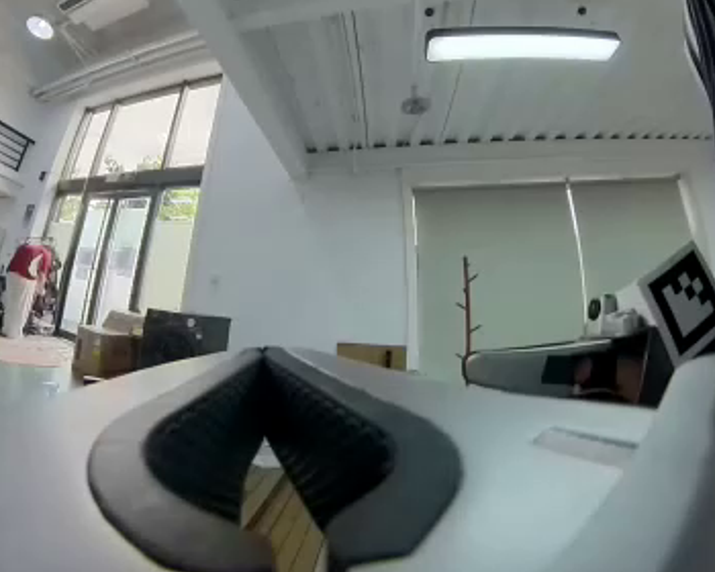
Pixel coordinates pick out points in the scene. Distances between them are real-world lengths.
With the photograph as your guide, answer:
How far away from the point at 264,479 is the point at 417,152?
3224 millimetres

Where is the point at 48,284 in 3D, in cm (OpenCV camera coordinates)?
(-461.7, 31.2, 329.4)

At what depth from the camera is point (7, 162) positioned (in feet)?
10.454

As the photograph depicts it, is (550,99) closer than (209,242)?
Yes

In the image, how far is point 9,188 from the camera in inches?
130.94

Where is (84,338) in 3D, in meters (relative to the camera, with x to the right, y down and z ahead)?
(-2.890, 0.777, 2.625)

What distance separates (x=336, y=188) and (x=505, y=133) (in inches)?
75.72

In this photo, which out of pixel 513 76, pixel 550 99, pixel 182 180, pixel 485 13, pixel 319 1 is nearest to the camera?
pixel 319 1

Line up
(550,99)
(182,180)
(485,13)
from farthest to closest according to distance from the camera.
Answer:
1. (182,180)
2. (550,99)
3. (485,13)

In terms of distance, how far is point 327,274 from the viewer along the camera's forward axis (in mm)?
3173

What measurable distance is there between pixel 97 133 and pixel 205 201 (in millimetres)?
3659

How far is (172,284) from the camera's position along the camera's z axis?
3577mm

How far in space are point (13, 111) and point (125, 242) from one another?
13.725ft

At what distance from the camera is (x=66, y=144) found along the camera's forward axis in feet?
12.353

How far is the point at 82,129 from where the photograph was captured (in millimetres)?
4022

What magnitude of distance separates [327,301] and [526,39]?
2.644 m

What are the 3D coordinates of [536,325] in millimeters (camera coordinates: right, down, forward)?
(1795, 454, 3156)

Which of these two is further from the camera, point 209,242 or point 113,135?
point 113,135

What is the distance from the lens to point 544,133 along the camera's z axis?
2999 mm

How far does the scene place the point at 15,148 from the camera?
3266 millimetres

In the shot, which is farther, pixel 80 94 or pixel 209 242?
pixel 80 94

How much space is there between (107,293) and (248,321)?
100.50 inches

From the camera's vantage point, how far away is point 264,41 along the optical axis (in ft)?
5.003
